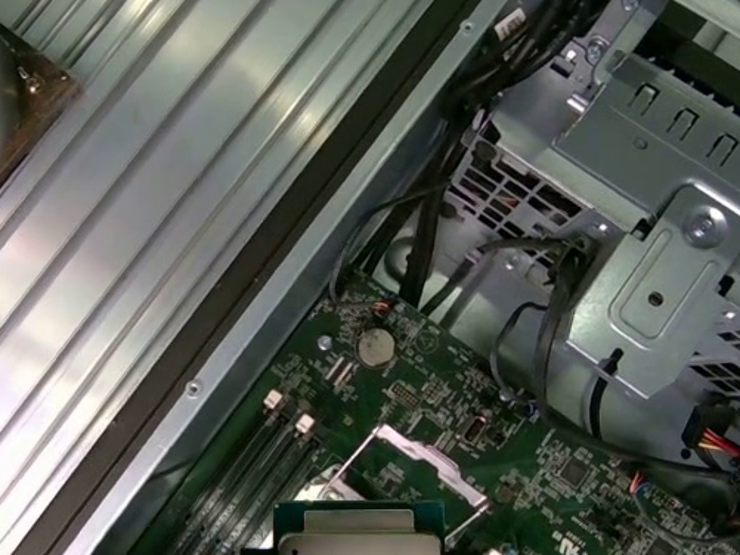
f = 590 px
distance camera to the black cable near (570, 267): 9.9 in
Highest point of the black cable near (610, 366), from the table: 4.6 in
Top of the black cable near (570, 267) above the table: 4.3 in
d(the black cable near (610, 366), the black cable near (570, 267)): 1.8 in
